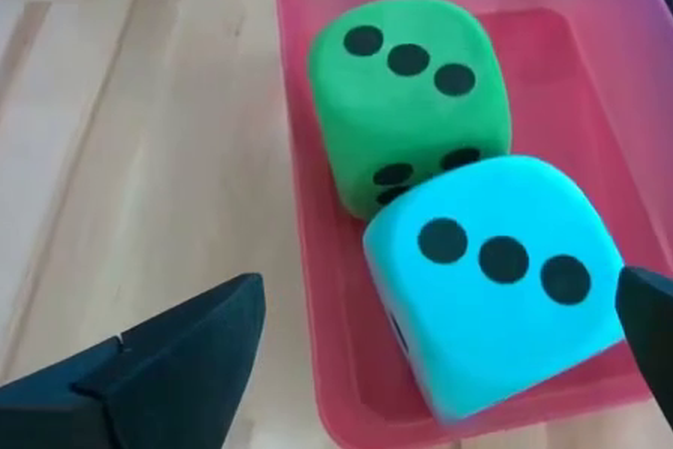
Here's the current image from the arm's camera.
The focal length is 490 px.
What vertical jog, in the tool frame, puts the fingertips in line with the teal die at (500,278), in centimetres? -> The up/down offset of the teal die at (500,278) from the tool axis, in the gripper's frame, is 2.2 centimetres down.
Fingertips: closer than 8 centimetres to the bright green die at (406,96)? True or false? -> False
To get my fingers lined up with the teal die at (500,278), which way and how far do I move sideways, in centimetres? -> The side-to-side move that centers the gripper on the teal die at (500,278) is 2.1 centimetres right.
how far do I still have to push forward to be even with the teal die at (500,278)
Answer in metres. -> In the pointing direction, the distance still to close between the jaws and the teal die at (500,278) is 0.050 metres.
